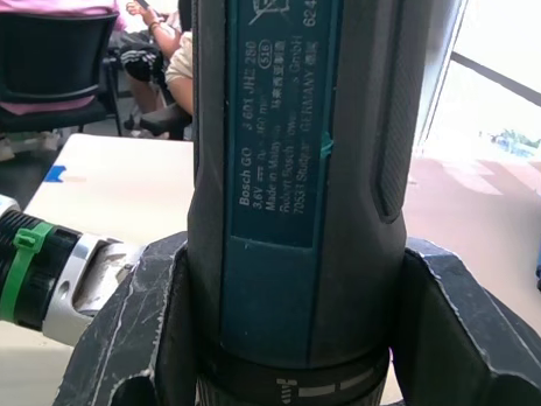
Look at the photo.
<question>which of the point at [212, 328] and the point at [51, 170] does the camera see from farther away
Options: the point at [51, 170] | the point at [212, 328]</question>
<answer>the point at [51, 170]</answer>
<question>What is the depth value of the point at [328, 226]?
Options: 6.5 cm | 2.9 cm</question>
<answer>6.5 cm</answer>
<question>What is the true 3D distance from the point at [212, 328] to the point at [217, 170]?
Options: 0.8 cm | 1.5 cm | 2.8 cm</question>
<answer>2.8 cm</answer>
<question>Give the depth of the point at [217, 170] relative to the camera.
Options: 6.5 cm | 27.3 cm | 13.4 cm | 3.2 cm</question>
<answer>6.5 cm</answer>
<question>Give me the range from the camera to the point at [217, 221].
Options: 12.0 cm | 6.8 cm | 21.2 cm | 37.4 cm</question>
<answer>6.8 cm</answer>
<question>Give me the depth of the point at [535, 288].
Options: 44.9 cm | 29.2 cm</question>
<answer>44.9 cm</answer>
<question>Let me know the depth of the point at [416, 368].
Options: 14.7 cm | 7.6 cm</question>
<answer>7.6 cm</answer>
